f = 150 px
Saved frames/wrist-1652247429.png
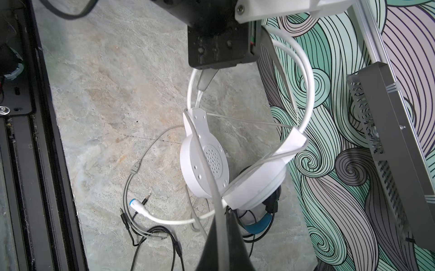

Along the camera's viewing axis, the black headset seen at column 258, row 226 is 20.3 inches out.
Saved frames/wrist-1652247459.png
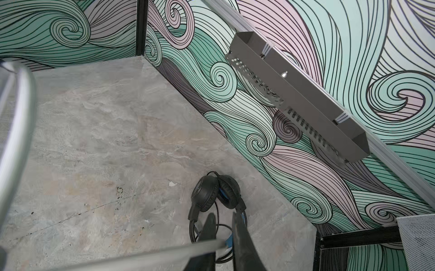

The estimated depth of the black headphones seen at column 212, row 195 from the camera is 17.1 inches.
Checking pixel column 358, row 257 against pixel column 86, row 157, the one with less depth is pixel column 86, row 157.
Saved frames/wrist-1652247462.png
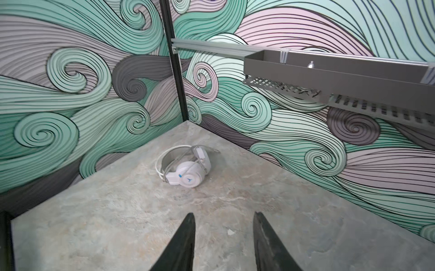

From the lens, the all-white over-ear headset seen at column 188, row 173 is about 19.9 inches away.
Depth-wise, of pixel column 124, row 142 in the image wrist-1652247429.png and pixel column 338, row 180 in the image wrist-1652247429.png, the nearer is pixel column 124, row 142 in the image wrist-1652247429.png.
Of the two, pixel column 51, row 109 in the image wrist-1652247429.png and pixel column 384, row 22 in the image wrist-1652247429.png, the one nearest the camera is pixel column 51, row 109 in the image wrist-1652247429.png.
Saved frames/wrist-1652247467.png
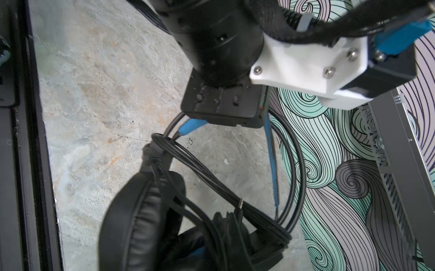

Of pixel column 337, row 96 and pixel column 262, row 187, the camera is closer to pixel column 337, row 96.
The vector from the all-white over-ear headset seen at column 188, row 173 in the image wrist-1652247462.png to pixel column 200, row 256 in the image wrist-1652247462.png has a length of 8.4 inches.
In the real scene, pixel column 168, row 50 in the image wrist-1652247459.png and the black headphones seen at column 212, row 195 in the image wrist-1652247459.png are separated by 24.8 inches, point to point.
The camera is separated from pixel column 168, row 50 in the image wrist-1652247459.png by 27.8 inches.
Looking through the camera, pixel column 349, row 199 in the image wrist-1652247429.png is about 22.1 inches away.
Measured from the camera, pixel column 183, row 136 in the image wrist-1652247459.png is 24.3 inches away.
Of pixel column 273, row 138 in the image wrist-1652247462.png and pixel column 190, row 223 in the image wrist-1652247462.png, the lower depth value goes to pixel column 190, row 223 in the image wrist-1652247462.png.
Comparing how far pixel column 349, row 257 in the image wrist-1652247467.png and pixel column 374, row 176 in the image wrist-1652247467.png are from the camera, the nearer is pixel column 374, row 176 in the image wrist-1652247467.png.
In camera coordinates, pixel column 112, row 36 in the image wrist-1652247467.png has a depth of 15.7 inches.
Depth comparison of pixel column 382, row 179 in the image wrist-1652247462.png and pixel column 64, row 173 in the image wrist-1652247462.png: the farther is pixel column 64, row 173 in the image wrist-1652247462.png.
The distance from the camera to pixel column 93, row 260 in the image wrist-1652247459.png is 13.1 inches.
